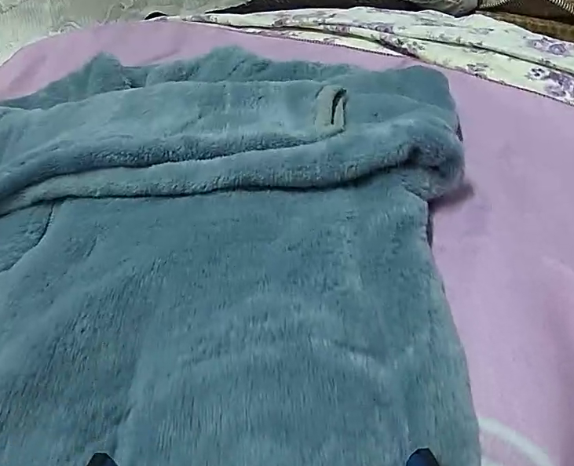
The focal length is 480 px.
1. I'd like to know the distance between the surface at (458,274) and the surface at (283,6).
The distance is about 22.7 inches.
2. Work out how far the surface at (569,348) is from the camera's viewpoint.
Maybe 5.4 inches.
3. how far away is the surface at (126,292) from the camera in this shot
The depth is 6.3 inches.
